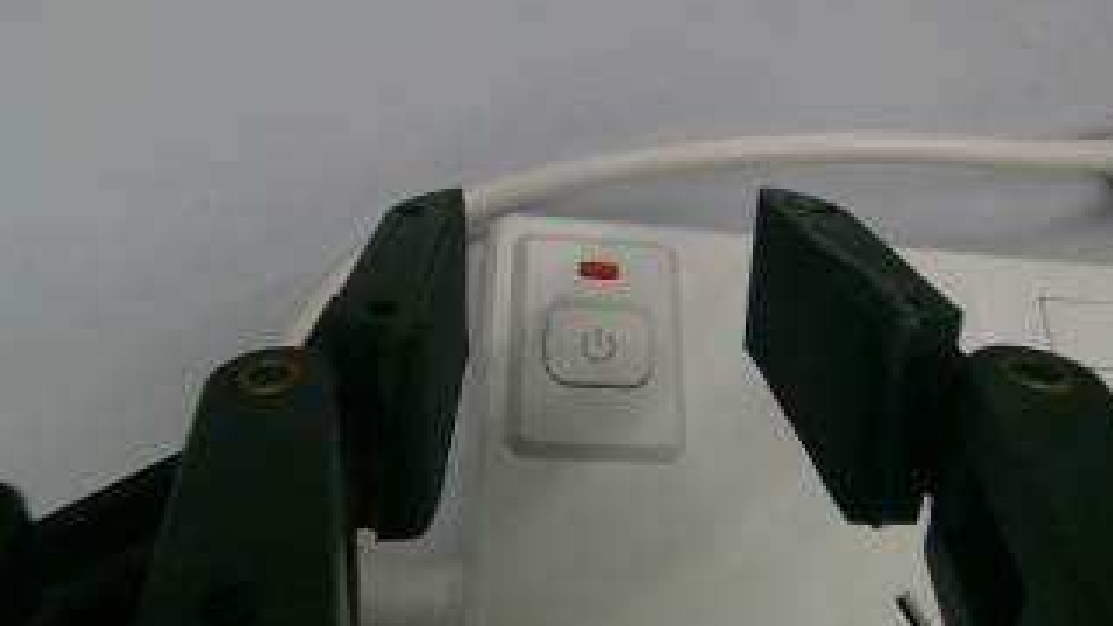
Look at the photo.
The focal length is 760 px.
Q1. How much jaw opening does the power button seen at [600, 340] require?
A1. 18 mm

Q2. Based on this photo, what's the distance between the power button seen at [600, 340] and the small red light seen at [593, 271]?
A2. 13 mm

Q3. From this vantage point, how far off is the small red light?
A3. 132 mm

